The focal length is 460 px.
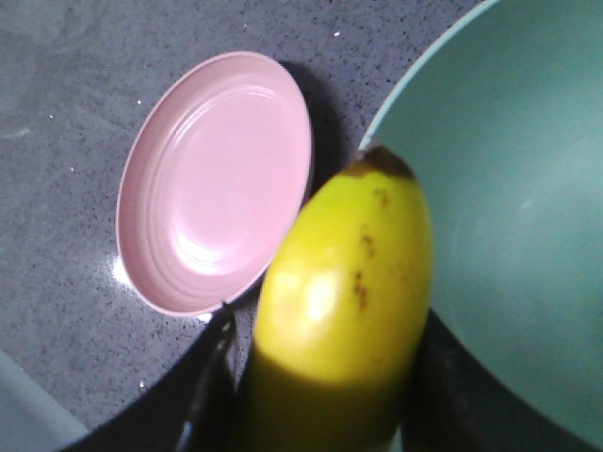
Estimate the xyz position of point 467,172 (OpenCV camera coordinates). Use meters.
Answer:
(0.074, -0.020, 0.211)

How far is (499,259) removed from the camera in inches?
8.46

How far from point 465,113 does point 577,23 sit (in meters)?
0.049

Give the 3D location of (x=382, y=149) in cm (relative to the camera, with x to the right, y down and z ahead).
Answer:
(1.7, -1.5, 10.0)

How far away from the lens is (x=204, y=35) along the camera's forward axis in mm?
438

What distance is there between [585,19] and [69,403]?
0.449m

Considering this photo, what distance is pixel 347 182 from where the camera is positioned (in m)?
0.094

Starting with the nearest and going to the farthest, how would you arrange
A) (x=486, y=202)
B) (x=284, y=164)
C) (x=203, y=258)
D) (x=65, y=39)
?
(x=486, y=202), (x=284, y=164), (x=203, y=258), (x=65, y=39)

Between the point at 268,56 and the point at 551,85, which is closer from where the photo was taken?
the point at 551,85

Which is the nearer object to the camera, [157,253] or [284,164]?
[284,164]

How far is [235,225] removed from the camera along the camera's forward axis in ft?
1.121

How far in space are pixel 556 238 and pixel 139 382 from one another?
12.07 inches

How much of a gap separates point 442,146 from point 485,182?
29 millimetres

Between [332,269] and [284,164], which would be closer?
[332,269]

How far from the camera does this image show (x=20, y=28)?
0.752m

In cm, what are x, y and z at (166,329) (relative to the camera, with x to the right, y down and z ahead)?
(-10.7, 8.7, 35.8)

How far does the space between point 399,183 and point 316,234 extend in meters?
0.020

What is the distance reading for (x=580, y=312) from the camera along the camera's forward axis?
19.8cm

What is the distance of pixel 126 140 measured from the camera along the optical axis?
467 millimetres

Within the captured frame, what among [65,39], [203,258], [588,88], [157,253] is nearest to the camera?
[588,88]

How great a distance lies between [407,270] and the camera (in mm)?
86

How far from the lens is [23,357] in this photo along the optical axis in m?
0.467
